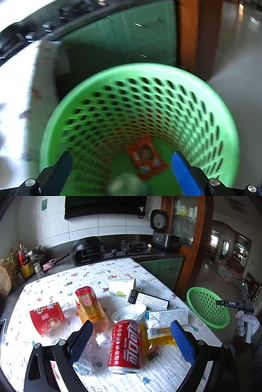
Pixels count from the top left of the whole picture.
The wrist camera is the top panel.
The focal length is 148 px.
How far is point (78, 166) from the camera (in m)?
0.24
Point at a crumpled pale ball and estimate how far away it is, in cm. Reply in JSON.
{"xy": [127, 189], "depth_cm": 27.3}
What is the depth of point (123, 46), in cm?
72.0
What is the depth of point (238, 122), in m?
0.87
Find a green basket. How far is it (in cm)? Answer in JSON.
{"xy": [217, 109], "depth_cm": 17.2}
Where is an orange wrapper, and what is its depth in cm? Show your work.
Location: (145, 157)
Opposite edges: (133, 165), (156, 151)
Size in the image = sqrt((156 - 133)^2 + (165 - 151)^2) = 27 px
Real size: about 7.1 cm
Distance = focal length * real size / size in the image = 148 * 7.1 / 27 = 38.9 cm
